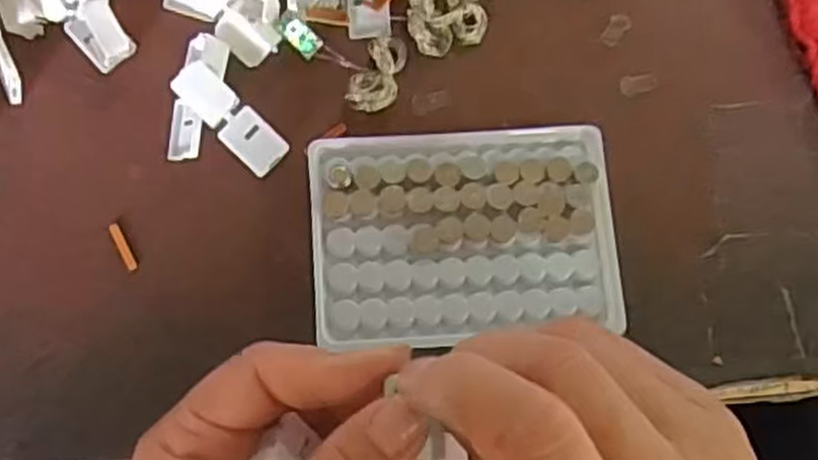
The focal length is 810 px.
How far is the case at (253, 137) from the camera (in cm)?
35.4
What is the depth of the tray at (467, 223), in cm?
34.9
